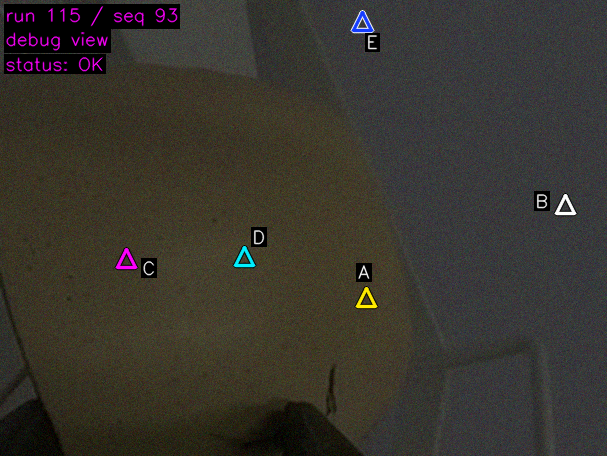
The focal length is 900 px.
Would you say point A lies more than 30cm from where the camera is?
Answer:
no
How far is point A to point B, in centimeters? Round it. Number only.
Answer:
34
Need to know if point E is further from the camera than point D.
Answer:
yes
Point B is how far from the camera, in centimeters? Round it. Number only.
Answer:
48
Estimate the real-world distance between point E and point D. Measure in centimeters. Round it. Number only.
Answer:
43
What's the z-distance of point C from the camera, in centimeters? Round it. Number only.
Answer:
13
